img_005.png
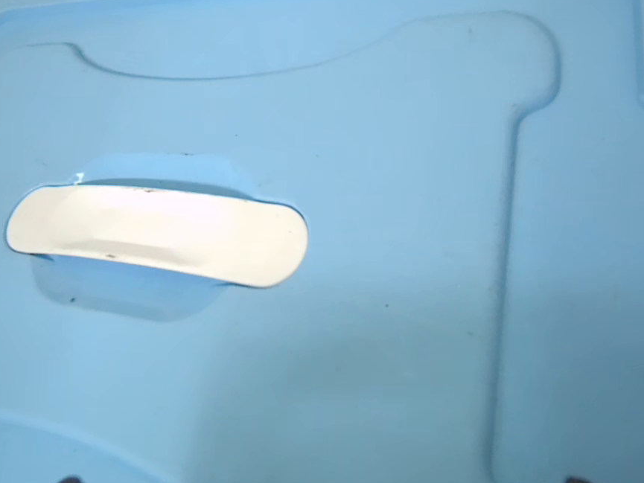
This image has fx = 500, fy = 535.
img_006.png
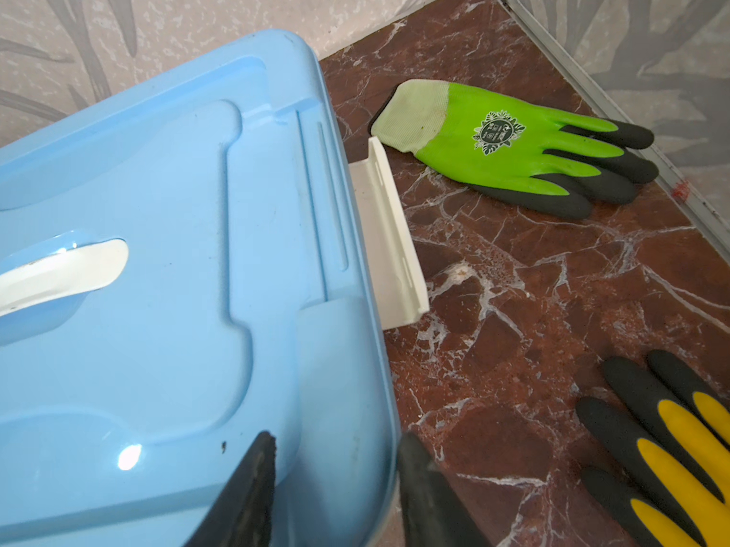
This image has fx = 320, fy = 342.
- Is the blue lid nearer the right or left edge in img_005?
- Right
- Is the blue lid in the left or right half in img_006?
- Left
